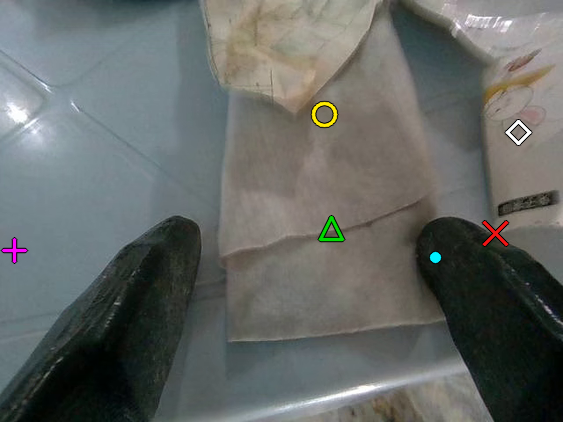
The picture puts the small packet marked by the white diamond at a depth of 0.103 metres.
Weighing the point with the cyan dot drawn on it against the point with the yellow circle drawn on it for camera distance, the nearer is the point with the cyan dot drawn on it.
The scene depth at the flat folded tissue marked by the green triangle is 0.101 metres.
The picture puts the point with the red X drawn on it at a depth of 0.098 metres.
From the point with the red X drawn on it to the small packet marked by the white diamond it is 0.031 metres.
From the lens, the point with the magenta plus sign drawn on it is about 0.103 metres away.
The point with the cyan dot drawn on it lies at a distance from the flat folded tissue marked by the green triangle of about 0.028 metres.
